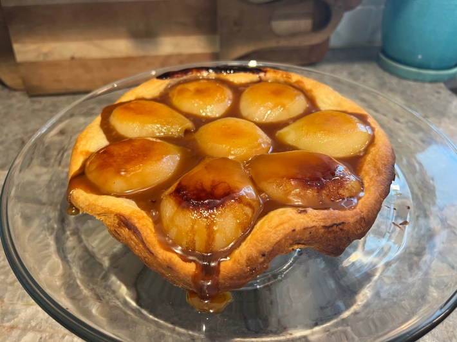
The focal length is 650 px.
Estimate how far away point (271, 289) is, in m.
0.458
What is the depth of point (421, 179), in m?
0.530
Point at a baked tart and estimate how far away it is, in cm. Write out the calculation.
Pixel: (230, 174)
Edges: (70, 182), (392, 164)
Span in the image = √((392 − 70)² + (182 − 164)²) = 323 px
Actual span ≈ 22.8 cm
Depth = focal length × actual span ÷ span in the image = 650 × 22.8 ÷ 323 = 45.9 cm
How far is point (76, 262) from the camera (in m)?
0.459
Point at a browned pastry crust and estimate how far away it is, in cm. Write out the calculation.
Pixel: (270, 225)
Edges: (82, 210), (388, 187)
Span in the image = √((388 − 82)² + (210 − 187)²) = 307 px
Actual span ≈ 20.7 cm
Depth = focal length × actual span ÷ span in the image = 650 × 20.7 ÷ 307 = 43.8 cm
